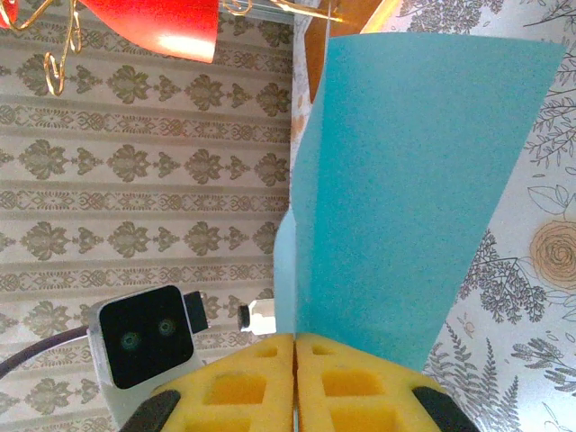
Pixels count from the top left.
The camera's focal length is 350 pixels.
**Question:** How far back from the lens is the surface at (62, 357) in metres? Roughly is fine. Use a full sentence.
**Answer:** Looking through the camera, the surface at (62, 357) is about 0.61 m away.

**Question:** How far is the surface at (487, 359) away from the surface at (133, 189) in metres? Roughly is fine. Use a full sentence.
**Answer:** The vector from the surface at (487, 359) to the surface at (133, 189) has a length of 0.61 m.

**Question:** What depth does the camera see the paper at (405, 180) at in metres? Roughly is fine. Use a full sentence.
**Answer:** The distance from the camera to the paper at (405, 180) is 0.09 m.

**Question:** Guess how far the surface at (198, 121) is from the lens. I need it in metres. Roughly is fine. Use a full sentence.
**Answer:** From the lens, the surface at (198, 121) is about 0.68 m away.

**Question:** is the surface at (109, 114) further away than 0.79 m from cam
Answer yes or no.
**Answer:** no

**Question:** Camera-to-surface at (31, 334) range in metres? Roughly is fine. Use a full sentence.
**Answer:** The camera is separated from the surface at (31, 334) by 0.61 m.

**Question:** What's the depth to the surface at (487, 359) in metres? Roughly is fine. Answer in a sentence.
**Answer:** The camera's distance to the surface at (487, 359) comes out to 0.25 m.

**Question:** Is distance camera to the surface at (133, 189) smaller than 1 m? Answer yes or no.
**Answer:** yes

